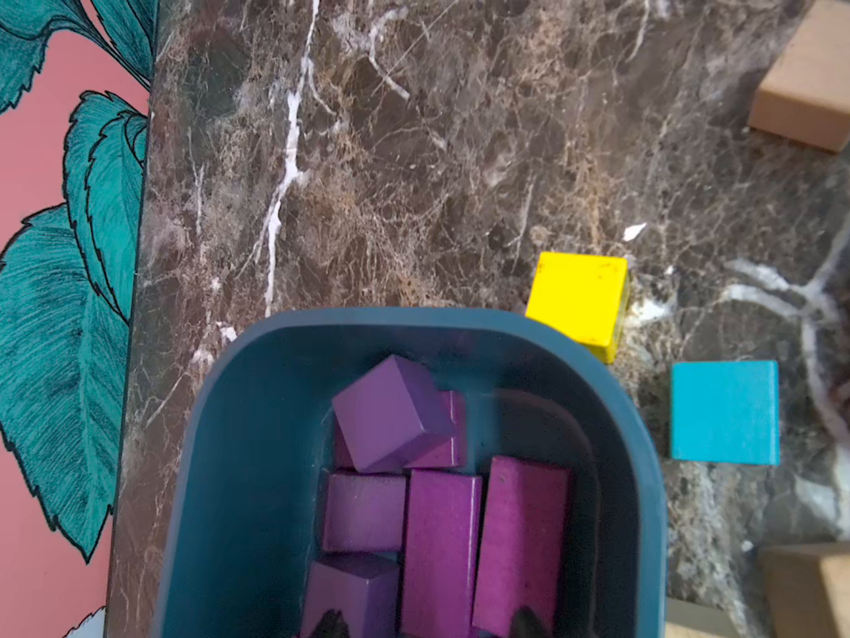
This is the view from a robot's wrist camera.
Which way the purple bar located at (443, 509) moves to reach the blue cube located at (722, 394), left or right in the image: right.
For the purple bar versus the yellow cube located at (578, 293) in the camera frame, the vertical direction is down.
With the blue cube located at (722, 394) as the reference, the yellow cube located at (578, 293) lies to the left in the picture.
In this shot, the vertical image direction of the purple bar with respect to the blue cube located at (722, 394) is down.
